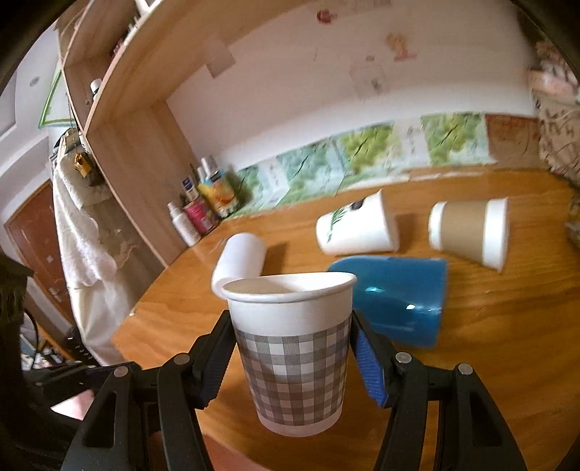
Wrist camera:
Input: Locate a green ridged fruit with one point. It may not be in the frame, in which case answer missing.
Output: missing
